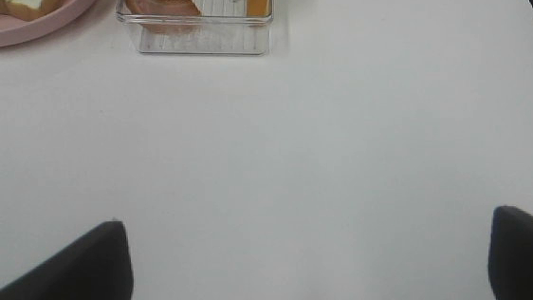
Which half of the photo, right or left, would you crop off to get rid of the white bread slice at [32, 7]?
A) right
B) left
=> B
If a laser pointer held at the bacon at [142, 2] put its dot on the white bread slice at [32, 7], in which direction across the image was it shining, right or left?
A) right
B) left
=> B
Which side should I shove the pink plate at [15, 28] from, right or left, so it slides out of the frame across the more distant side edge?
A) left
B) right
=> A
Swinging the camera right or left would put the pink plate at [15, 28] farther from the centre of view. Which is it?
A) right
B) left
=> A
Seen from the wrist camera, if the arm fetches the bacon at [142, 2] and brings it back to the gripper's starting point, is the trip back a move to the left?
A) no
B) yes
=> A
